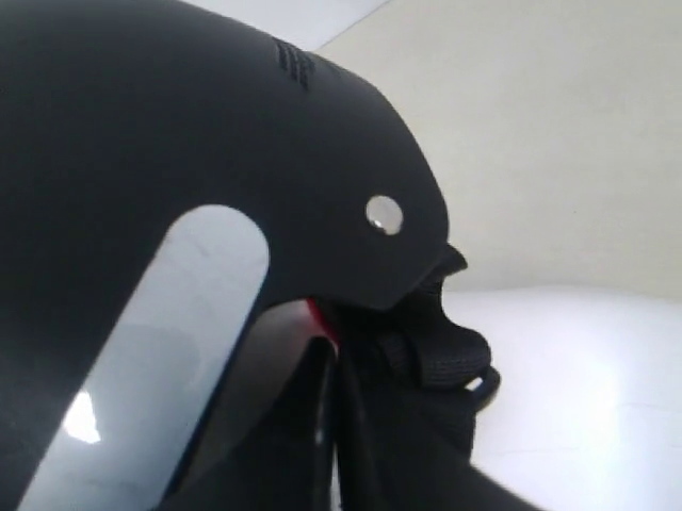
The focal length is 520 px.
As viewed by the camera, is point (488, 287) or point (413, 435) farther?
point (488, 287)

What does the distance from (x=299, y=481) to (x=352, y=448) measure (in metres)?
0.019

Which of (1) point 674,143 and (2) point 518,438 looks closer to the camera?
(2) point 518,438

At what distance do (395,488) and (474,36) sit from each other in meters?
0.534

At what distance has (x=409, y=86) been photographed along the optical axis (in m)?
0.625

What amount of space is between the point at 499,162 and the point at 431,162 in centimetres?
10.3

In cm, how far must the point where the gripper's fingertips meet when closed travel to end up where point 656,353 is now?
19.3

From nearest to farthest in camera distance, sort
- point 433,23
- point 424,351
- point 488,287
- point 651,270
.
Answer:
point 424,351, point 651,270, point 488,287, point 433,23

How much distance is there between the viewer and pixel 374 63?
726mm

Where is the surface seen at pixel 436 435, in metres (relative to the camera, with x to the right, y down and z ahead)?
(0.014, 0.030, 0.078)

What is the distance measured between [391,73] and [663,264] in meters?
0.442

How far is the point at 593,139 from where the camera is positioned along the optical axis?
378mm

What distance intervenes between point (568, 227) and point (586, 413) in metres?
0.176

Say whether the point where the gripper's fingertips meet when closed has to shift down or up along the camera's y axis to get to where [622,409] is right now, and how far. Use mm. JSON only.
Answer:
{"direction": "down", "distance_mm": 46}

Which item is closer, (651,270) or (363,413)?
(363,413)

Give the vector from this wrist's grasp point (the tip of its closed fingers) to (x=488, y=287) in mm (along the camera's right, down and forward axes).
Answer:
(125, 13, 320)

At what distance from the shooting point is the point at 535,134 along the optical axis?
1.404 ft

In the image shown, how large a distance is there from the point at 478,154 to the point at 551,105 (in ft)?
0.268

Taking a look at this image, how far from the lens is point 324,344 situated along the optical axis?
11.0cm

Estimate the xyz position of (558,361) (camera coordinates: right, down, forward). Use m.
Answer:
(0.101, 0.059, 0.244)

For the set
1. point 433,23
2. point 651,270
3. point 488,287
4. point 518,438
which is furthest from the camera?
point 433,23

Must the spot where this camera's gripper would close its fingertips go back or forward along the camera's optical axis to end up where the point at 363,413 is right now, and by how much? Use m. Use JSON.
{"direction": "back", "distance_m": 0.036}

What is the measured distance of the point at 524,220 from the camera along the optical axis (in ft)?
1.376

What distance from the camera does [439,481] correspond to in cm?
6.5

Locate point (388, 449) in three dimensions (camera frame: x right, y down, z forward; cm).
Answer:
(0.7, 3.0, 7.4)

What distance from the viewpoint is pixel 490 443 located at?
0.757ft

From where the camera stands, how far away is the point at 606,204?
35.7cm
